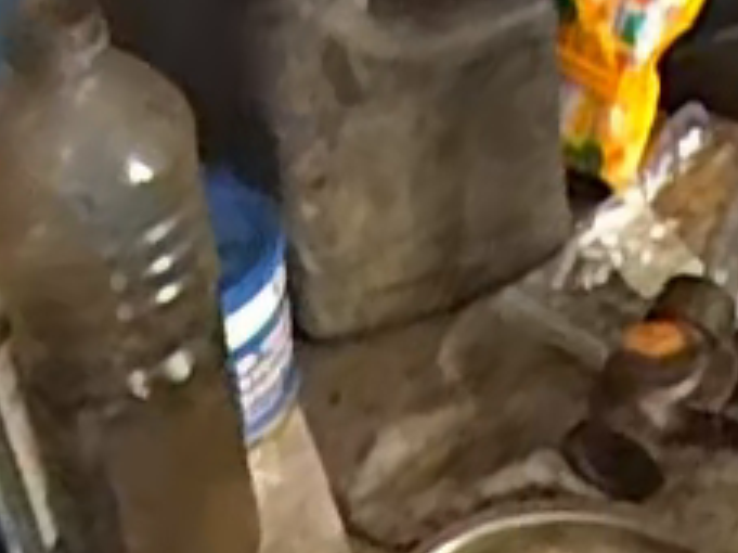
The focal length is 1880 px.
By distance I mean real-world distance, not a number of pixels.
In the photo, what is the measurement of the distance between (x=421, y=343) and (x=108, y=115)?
0.295m

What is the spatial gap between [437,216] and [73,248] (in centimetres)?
24.8

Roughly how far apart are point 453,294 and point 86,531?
0.714ft

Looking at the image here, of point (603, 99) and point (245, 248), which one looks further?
point (603, 99)

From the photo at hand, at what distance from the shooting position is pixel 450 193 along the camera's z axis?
0.816 m

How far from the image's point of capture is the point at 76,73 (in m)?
0.579

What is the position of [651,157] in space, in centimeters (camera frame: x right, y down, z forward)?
(13.2, -5.5, 87.2)

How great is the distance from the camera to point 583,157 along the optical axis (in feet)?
2.904

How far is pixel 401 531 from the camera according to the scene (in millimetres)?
756

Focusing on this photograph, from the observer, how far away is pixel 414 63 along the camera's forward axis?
0.753m

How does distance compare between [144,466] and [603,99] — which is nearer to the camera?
[144,466]

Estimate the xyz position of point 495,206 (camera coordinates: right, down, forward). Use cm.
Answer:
(5.6, -3.1, 83.3)

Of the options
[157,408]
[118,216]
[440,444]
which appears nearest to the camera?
[118,216]

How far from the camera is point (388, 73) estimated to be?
75.0 centimetres

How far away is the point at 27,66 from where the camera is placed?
57.4 cm

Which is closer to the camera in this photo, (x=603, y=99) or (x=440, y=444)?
(x=440, y=444)

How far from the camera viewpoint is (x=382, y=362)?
841 mm

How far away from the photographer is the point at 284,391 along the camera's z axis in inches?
31.91

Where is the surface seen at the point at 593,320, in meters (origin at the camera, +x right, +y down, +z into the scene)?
(0.100, 0.020, 0.831)

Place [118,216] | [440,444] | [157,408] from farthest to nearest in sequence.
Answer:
[440,444], [157,408], [118,216]

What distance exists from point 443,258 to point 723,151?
5.83 inches

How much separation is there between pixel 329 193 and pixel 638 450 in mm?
170

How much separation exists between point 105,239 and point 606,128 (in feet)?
1.078
